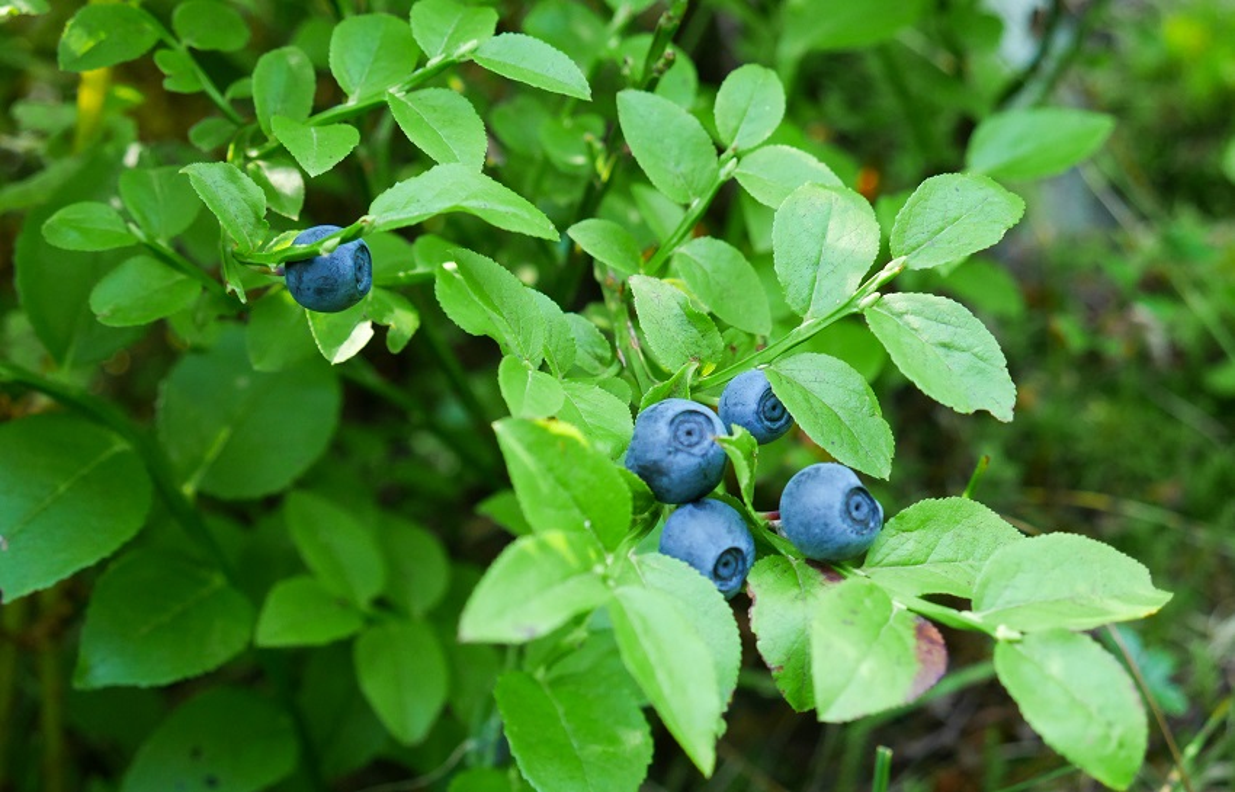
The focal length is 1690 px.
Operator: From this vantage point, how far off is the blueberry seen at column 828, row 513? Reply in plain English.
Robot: 12.9 cm, roughly.
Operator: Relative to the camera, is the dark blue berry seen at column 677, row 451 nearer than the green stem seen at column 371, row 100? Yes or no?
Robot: Yes.
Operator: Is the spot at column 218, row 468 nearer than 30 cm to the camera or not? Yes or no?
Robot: Yes.
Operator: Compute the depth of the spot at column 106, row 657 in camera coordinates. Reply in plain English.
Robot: About 18.6 cm from the camera.
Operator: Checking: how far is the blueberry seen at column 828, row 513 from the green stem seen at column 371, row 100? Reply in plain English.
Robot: I'd say 5.9 cm.
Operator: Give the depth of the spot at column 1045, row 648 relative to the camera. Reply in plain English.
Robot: 12.3 cm or so.
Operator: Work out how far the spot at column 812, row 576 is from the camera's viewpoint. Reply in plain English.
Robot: The depth is 13.2 cm.
